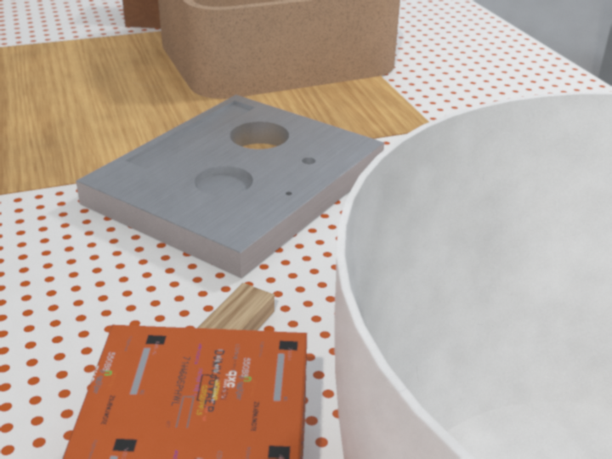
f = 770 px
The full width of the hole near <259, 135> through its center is 1.6 in.
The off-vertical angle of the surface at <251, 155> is 90°.
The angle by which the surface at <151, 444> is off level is 0°.
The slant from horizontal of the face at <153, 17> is 90°.
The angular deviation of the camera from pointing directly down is 56°.
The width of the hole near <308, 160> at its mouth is 0.4 in.
